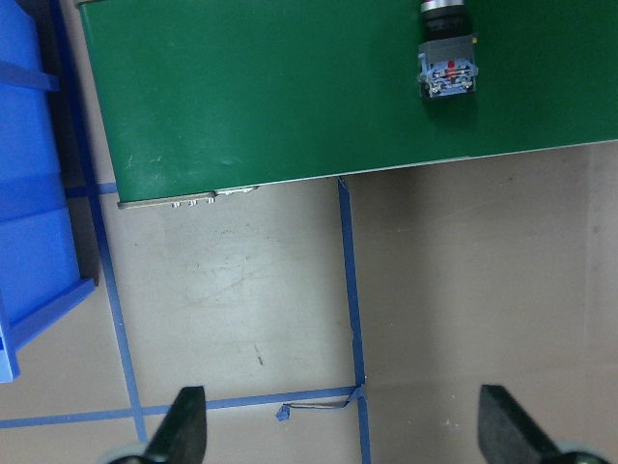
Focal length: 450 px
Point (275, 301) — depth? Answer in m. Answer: 0.454 metres
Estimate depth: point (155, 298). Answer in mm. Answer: 452 millimetres
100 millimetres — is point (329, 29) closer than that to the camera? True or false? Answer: False
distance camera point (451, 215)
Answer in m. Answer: 0.438 metres
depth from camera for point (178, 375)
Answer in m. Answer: 0.470 metres
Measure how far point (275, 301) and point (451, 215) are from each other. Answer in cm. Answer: 19.4 centimetres
